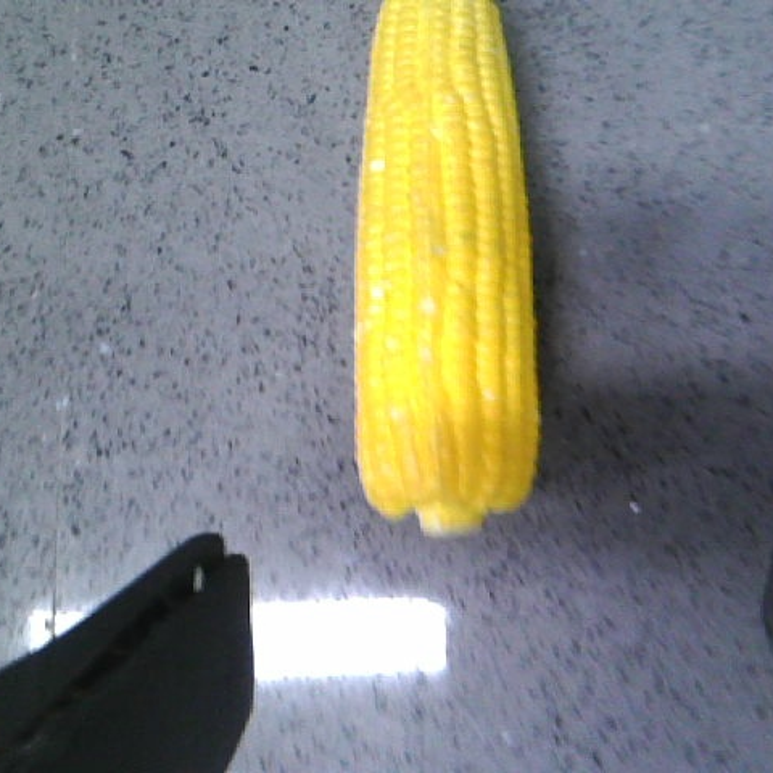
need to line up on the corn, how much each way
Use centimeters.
left: 1.5 / up: 2.1

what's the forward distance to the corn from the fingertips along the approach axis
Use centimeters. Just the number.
10.6

